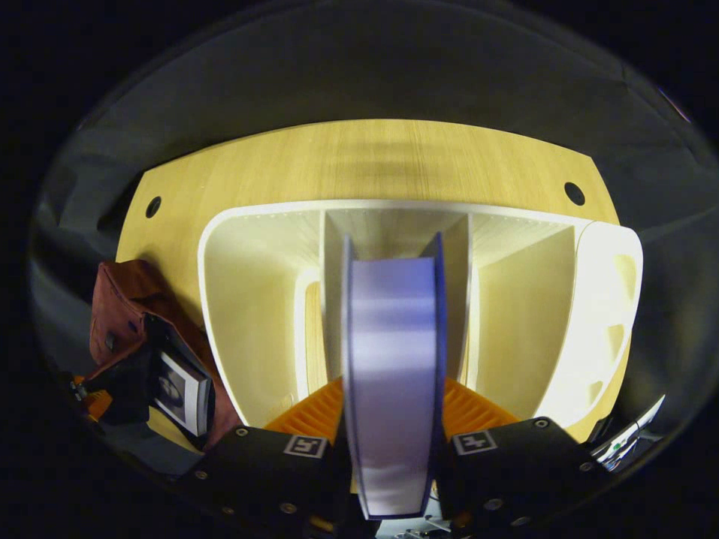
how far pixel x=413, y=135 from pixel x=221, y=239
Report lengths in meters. around 0.336 m
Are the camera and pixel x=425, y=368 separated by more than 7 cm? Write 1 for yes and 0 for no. 1
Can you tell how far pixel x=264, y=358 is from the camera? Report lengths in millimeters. around 230 mm
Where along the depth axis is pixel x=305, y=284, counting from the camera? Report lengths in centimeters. around 31.4 cm
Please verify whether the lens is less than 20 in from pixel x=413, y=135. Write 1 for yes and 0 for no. 1
